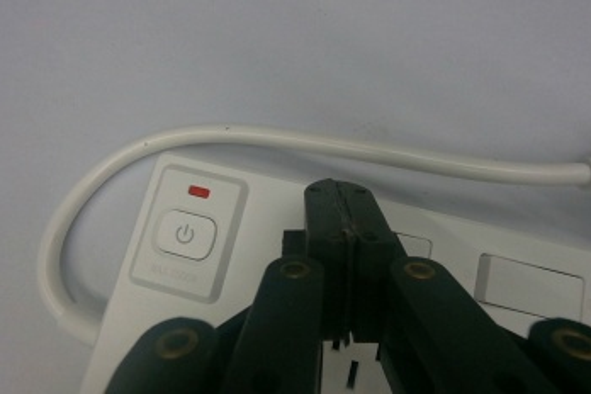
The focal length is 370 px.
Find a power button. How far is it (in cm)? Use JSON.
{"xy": [187, 230], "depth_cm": 11.2}
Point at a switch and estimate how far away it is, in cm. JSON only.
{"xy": [520, 287], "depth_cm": 10.3}
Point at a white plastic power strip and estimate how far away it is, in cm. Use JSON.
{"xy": [218, 213], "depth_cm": 11.3}
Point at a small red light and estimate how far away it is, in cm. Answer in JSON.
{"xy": [199, 192], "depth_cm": 11.4}
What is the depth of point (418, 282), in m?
0.06
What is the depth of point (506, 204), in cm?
13.3
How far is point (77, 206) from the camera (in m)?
0.14
